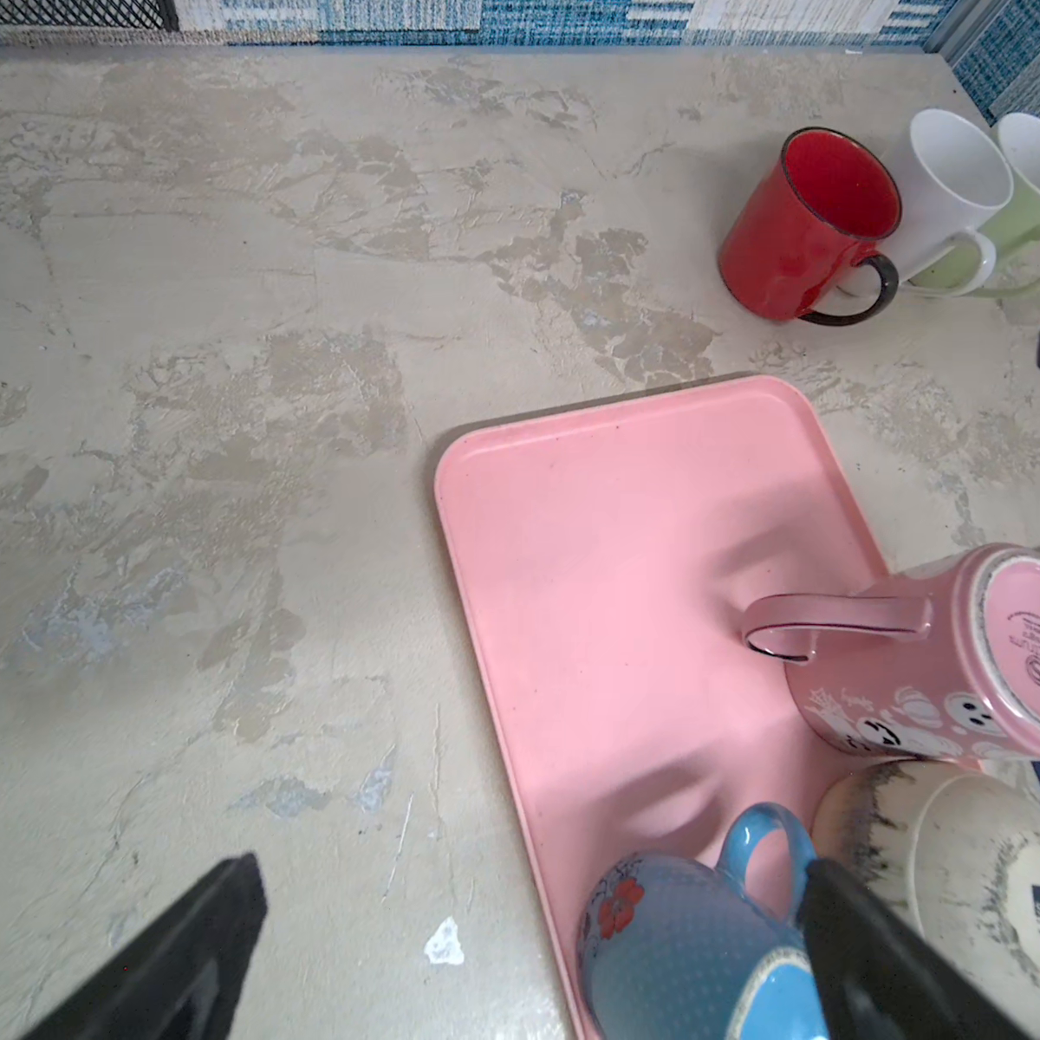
Width-wise, the red mug at <803, 229> comes in at 10.8 centimeters.
The direct distance between the pink plastic tray at <636, 514> and the handle at <786, 622> works out to 10.0 centimeters.
Weighing the red mug at <803, 229> against the handle at <786, 622> for camera distance, the nearer is the handle.
In this image, the depth of the pink plastic tray is roughly 35.3 centimeters.
The distance separating the red mug at <803, 229> and the pink mug at <965, 659> is roughly 25.6 centimeters.
